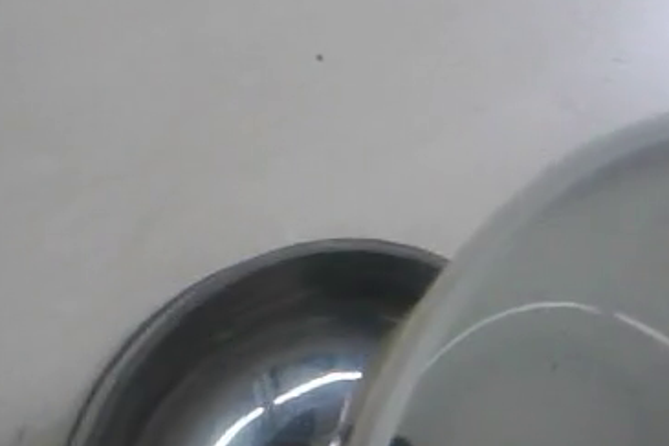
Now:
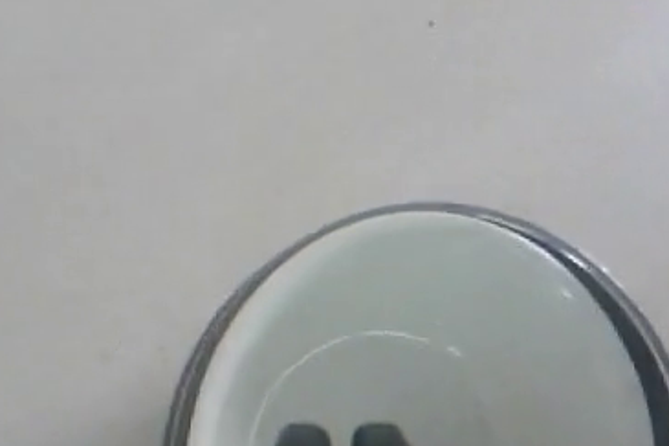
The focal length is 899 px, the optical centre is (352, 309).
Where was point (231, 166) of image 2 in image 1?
[89, 175]
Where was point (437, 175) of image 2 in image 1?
[320, 199]
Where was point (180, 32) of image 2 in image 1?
[35, 16]
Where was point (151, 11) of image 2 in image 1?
out of view
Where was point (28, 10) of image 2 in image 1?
out of view
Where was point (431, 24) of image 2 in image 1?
[321, 34]
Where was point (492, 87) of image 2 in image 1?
[382, 107]
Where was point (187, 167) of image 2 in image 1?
[36, 174]
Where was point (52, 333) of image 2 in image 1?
out of view
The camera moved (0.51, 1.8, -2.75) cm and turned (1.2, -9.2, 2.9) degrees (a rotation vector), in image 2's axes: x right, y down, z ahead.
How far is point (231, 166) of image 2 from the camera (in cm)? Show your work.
Match in image 1: (89, 175)
Lens distortion: small
Corrected for the turn = (89, 175) rotated by (-1.2, 9.2, -2.9) degrees = (235, 208)
Parallax in y = 208 - 166 = 42 px
Pixels from centre = 208 - 309 = -101 px
Depth = (focal length * move down - pixels from centre * move ahead) / parallax = (899 * 1.8 - (-101) * (-2.75)) / 42 = (1618.2 - 277.75) / 42 = 1340.45 / 42 = 31.9 cm
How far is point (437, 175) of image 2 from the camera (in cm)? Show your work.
Match in image 1: (320, 199)
Lens distortion: small
Corrected for the turn = (320, 199) rotated by (-1.2, 9.2, -2.9) degrees = (460, 216)
Parallax in y = 216 - 175 = 41 px
Pixels from centre = 216 - 309 = -93 px
Depth = (focal length * move down - pixels from centre * move ahead) / parallax = (899 * 1.8 - (-93) * (-2.75)) / 41 = (1618.2 - 255.75) / 41 = 1362.45 / 41 = 33.2 cm
